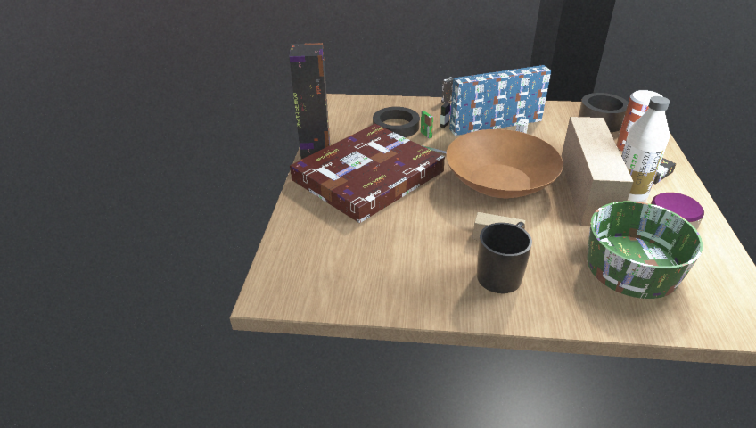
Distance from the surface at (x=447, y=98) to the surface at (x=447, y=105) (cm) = 12.6
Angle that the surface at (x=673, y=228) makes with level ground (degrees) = 83
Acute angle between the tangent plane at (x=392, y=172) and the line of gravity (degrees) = 90
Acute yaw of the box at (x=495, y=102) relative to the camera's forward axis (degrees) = 74
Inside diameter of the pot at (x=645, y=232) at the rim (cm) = 15.4
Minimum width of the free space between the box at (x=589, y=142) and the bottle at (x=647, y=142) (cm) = 0.9
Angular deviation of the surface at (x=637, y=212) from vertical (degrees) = 7
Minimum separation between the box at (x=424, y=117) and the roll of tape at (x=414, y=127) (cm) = 0.7
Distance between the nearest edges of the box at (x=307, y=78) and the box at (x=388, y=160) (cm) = 0.7
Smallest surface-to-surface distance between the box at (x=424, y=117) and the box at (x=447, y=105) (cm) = 4.3
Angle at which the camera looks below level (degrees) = 38
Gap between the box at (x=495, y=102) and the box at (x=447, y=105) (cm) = 1.3
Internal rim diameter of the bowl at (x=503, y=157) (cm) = 21.8
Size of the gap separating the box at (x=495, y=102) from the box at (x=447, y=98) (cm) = 12.1
